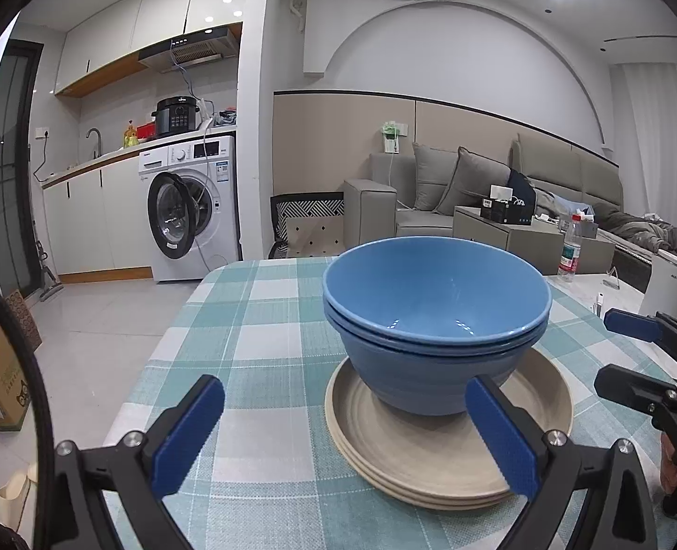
Prompt: how far away is point <303, 248> from point <263, 382>
(in mm) Reply in plain English.
Response: Straight line: 1932 mm.

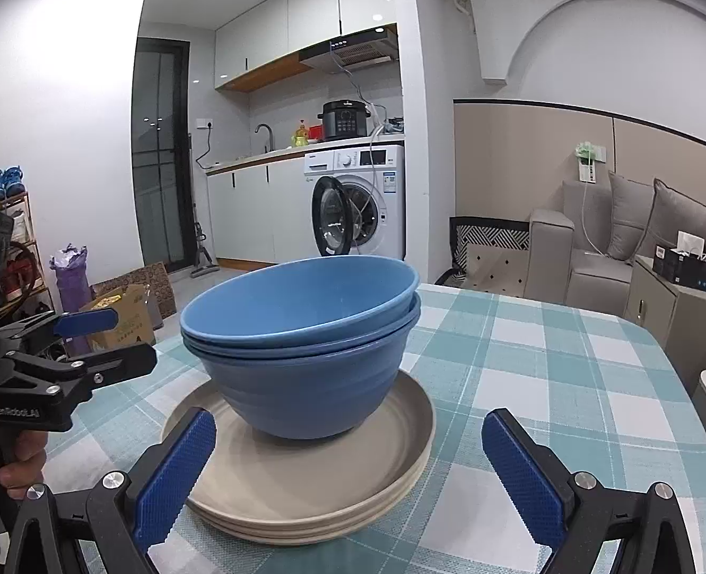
Prompt: how far away is point <246, 95> from point <312, 93>
(in mm) Reply in plain English.
Response: Straight line: 816 mm.

